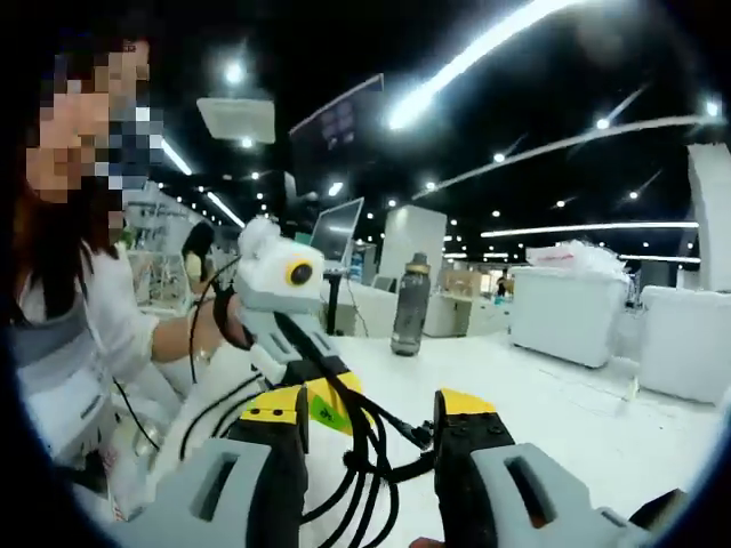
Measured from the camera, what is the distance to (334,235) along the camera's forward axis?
0.847 meters

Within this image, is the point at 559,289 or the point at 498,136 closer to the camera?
the point at 559,289

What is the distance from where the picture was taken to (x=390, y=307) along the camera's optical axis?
242.8 centimetres

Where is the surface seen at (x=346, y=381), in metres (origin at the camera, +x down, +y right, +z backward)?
(0.085, -0.024, -0.177)

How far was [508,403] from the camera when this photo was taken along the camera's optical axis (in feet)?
1.043

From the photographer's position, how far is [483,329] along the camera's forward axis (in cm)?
284.6

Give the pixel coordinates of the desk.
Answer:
(572, 400)

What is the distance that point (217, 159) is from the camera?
3.534 m

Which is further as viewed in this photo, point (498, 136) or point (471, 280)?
point (471, 280)

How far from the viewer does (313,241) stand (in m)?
0.994

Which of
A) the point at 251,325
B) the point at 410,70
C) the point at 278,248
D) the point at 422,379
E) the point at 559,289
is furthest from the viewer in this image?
the point at 410,70

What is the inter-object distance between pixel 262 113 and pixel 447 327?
13.703ft

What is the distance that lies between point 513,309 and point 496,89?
8.072 feet

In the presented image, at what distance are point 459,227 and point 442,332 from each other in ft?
10.280

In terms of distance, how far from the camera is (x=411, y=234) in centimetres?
537.9

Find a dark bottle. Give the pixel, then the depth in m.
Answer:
(410,305), 0.547 m

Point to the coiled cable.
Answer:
[366,456]

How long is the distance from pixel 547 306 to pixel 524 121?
2.756 m

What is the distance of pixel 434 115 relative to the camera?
8.243 feet

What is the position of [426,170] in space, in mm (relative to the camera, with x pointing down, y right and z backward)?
(-1854, 875, -3951)
